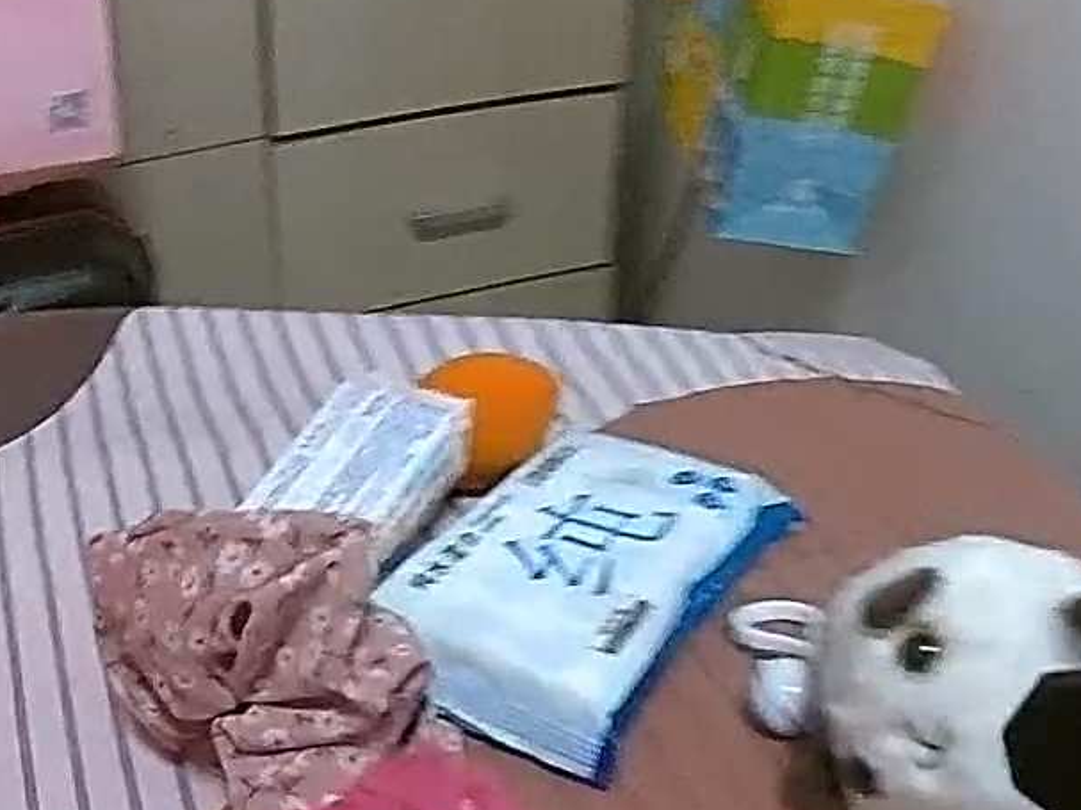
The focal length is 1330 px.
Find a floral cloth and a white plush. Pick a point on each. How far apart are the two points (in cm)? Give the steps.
Floral cloth: at (241, 636), depth: about 25.9 cm
White plush: at (942, 636), depth: about 26.1 cm
Difference across the image: about 14.0 cm
Depth difference = 26.1 - 25.9 = 0.2 cm
Total distance = sqrt(difference across the image^2 + depth difference^2) = sqrt(14.0^2 + 0.2^2) = 14.0 cm
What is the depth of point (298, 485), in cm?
35.2
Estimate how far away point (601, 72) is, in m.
1.167
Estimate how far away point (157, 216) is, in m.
1.038
